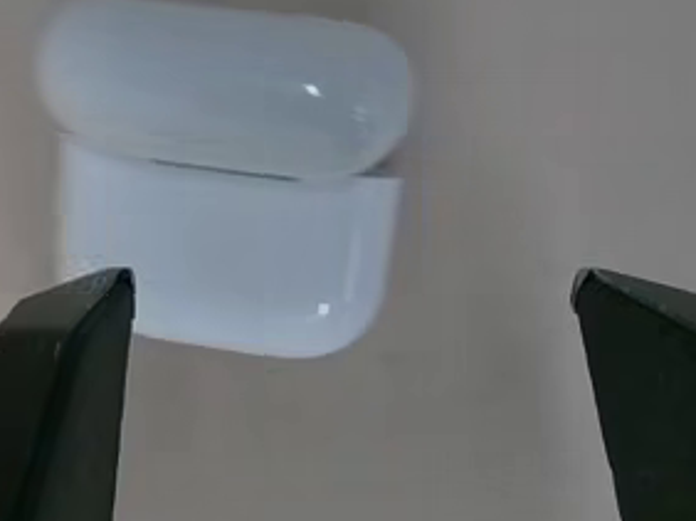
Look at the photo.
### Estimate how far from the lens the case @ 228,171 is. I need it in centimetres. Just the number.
13.1

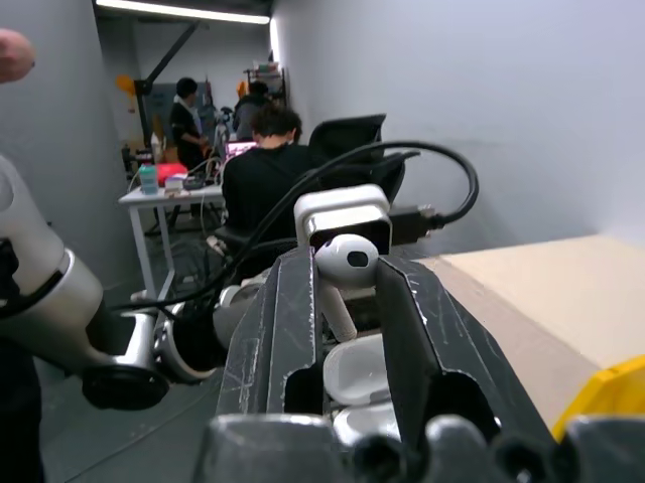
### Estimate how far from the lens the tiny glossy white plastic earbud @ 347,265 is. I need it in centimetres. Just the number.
10.1

